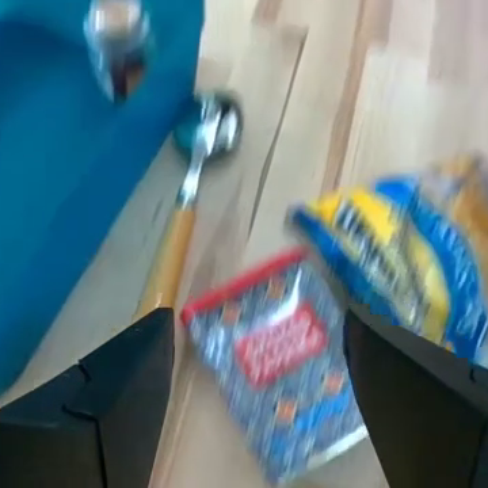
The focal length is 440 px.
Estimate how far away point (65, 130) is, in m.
0.281
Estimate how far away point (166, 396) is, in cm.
9.5
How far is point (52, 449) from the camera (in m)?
0.045
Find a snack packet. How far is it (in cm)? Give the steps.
Location: (265, 324)
Endpoints: (241, 277), (335, 455)
Apparent size = sqrt((335 - 241)**2 + (455 - 277)**2) = 201 px
Physical size ~ 7.9 cm
Depth = focal length * physical size / apparent size = 440 * 7.9 / 201 = 17.3 cm
